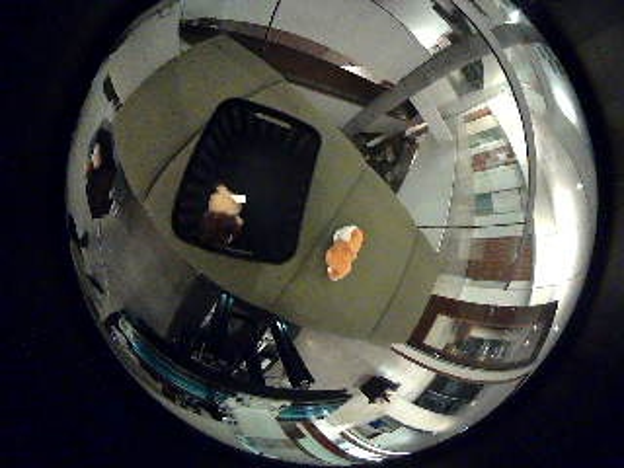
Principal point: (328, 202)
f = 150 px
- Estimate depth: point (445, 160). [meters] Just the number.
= 3.400
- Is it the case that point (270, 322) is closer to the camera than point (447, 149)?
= yes
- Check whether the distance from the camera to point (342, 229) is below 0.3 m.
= no
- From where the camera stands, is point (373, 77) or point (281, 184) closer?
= point (281, 184)
